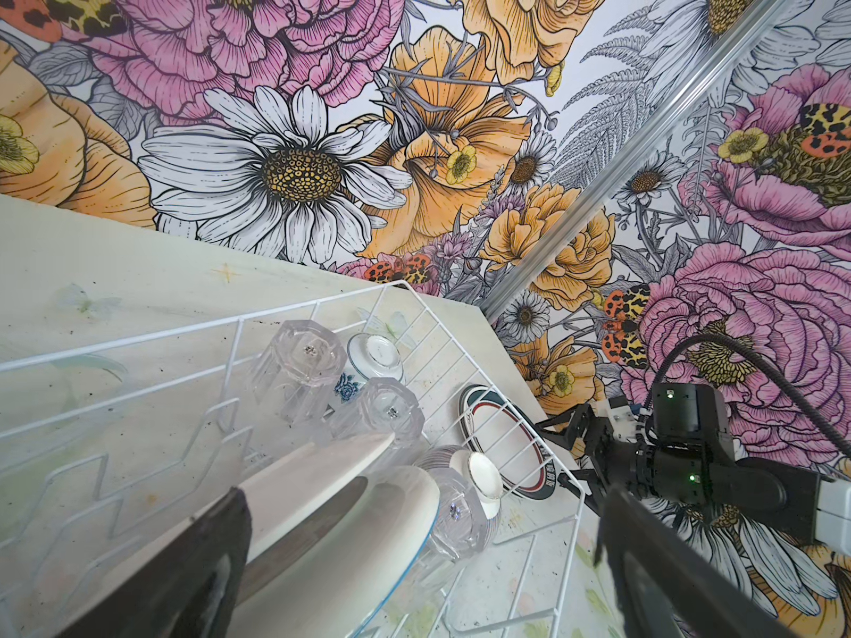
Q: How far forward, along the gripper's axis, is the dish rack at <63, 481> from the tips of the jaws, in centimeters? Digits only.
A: 11.3
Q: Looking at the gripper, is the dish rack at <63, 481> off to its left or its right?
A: left
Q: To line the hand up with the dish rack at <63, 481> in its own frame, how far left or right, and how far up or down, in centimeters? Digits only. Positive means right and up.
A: (-25.1, -12.6)
